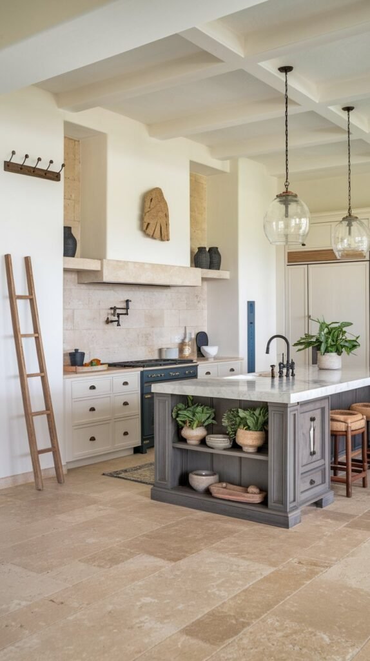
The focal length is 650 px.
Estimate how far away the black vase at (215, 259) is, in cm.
824.2
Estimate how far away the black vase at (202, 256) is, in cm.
807.8
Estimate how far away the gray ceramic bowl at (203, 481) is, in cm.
480.9
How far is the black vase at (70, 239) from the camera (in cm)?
623.8
